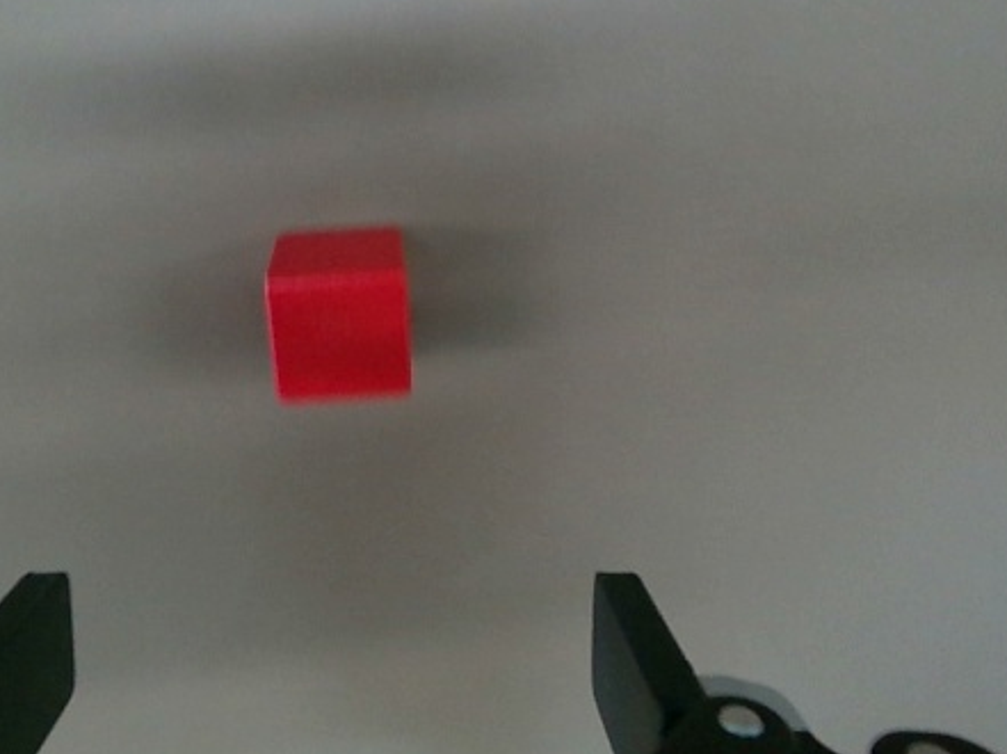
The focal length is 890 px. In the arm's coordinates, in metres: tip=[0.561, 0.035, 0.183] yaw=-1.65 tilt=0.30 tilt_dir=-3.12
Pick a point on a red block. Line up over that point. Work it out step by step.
Red block: at (334, 282)
Where the gripper would land: (344, 278)
Gap right in the picture ≈ -0.004 m
Gap up in the picture ≈ 0.000 m
Picture right, in the arm's axes = (cos(yaw), sin(yaw)) = (cos(-1.65), sin(-1.65)) = (-0.079, -0.997)
Picture up, in the arm's axes = (-sin(yaw), cos(yaw)) = (0.997, -0.079)
Move = gap right × picture right + gap up × picture up = -0.004 × (-0.079, -0.997) + 0.000 × (0.997, -0.079) = (0.000, 0.004) m
New position = tip + move = (0.561, 0.035) + (0.000, 0.004) = (0.561, 0.039) m
Length of the move = √(0.000² + 0.004²) = 0.004 m
Lined up to begin with (within 0.02 m)? 0.004 < 0.02, so yes
